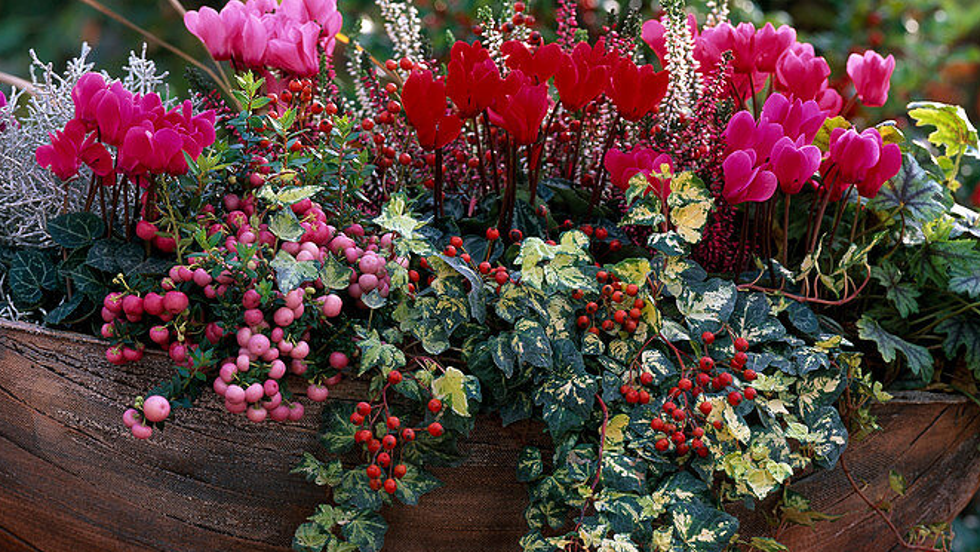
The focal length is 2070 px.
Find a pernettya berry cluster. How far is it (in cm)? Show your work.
Pixel: (248, 313)
Edge pixels: (114, 362), (392, 235)
Size in pixels = sqrt((392 - 114)^2 + (362 - 235)^2) = 306 px
Real size: about 12.9 cm
Distance = focal length * real size / size in pixels = 2070 * 12.9 / 306 = 87.3 cm
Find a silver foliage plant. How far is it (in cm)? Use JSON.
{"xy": [11, 146], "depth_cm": 94.1}
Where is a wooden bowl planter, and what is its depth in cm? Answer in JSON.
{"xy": [232, 496], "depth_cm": 89.2}
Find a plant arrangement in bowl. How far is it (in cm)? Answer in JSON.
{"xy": [421, 350], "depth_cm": 89.3}
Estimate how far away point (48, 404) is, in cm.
88.6
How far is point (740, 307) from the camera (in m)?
0.919
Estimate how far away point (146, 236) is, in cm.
89.6
